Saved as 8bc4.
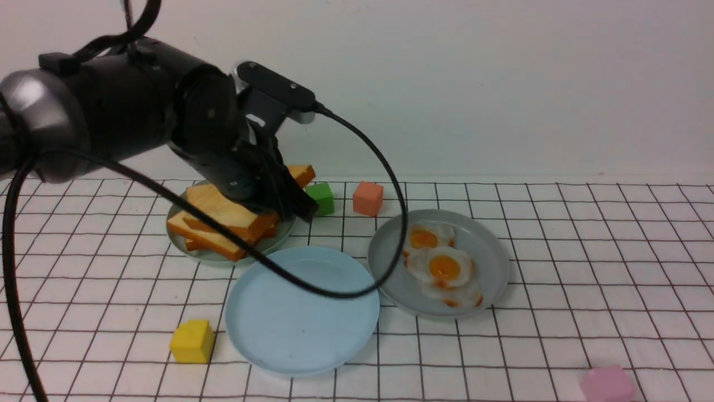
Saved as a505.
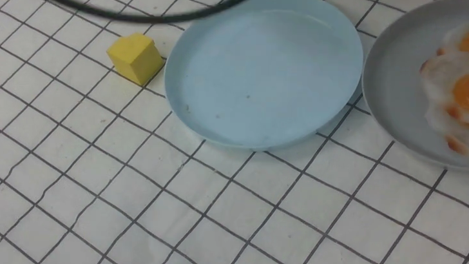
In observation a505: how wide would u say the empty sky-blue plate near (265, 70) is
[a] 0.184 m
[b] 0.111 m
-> [a] 0.184 m
